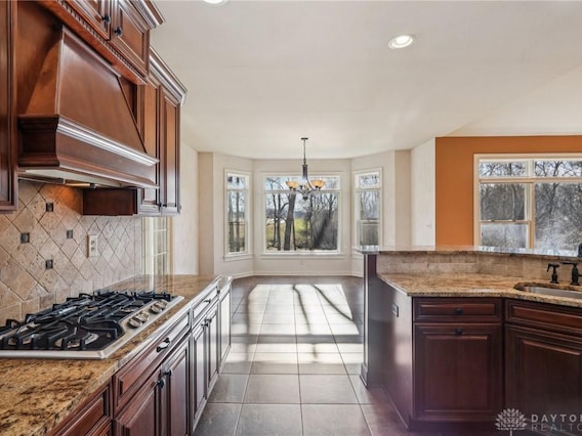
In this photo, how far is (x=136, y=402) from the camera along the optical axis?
1.19 metres

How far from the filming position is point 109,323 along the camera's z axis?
4.26 feet

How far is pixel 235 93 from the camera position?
3359mm

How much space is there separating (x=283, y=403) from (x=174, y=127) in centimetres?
232

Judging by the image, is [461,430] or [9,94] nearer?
[9,94]

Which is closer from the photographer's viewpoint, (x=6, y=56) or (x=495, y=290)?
(x=6, y=56)

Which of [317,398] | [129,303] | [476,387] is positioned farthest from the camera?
[317,398]

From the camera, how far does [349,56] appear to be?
2628mm

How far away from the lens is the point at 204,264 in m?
6.53

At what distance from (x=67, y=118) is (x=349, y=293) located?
5.30 m

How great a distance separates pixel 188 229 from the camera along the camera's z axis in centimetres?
582

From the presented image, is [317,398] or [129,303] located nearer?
[129,303]

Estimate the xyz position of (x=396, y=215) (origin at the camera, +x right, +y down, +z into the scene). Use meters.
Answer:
(2.22, -0.06, 6.58)

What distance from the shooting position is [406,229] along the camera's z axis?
258 inches

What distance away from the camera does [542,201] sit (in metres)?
5.58

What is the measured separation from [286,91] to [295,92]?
11cm

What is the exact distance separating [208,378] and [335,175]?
5937 mm

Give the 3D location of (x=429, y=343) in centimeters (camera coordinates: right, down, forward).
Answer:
(90, 82, 203)

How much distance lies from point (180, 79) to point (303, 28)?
1388 millimetres

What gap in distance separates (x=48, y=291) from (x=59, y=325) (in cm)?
44

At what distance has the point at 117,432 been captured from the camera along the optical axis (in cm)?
105

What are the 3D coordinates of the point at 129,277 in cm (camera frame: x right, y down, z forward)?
(-131, 49, 246)

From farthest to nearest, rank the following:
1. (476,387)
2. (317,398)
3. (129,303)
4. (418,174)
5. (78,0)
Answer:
1. (418,174)
2. (317,398)
3. (476,387)
4. (129,303)
5. (78,0)
